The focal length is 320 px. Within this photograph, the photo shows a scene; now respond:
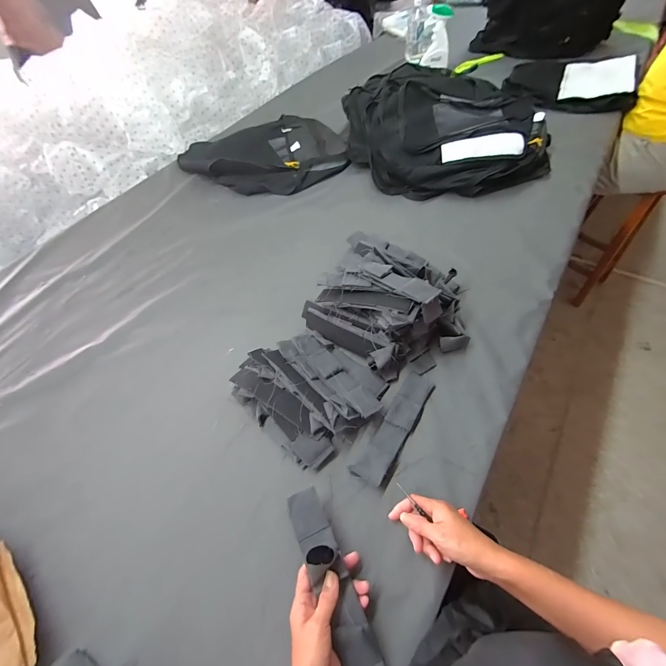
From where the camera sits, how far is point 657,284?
1.526m

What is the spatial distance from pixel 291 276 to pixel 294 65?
1.442 metres

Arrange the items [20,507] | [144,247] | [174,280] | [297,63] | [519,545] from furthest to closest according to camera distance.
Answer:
[297,63]
[519,545]
[144,247]
[174,280]
[20,507]

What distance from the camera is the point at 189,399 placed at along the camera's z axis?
58.9 centimetres

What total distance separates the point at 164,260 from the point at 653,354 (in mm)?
1972

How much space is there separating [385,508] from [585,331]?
4.816ft

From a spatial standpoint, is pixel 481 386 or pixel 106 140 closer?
pixel 481 386

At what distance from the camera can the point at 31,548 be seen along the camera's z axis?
47.9 centimetres

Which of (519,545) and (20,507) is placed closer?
(20,507)

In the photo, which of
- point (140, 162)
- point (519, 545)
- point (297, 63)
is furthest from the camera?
point (297, 63)

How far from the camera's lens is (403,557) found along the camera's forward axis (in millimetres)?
421

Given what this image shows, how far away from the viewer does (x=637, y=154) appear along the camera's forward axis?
43.42 inches

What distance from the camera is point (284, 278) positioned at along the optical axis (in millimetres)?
789

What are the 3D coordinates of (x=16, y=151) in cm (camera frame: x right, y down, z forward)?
(-141.4, -80.9, 142.8)

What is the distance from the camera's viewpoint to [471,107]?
3.387 feet

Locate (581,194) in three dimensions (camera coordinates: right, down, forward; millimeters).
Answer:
(661, -368, 851)

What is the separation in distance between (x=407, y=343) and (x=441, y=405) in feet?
0.399

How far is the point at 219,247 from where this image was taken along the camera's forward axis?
2.778 ft

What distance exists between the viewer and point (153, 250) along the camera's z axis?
866 mm

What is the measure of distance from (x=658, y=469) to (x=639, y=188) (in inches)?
38.94

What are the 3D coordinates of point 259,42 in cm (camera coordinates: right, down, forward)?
(-34.5, -136.4, 150.0)

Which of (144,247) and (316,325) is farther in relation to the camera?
(144,247)

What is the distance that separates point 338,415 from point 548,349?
1.478m
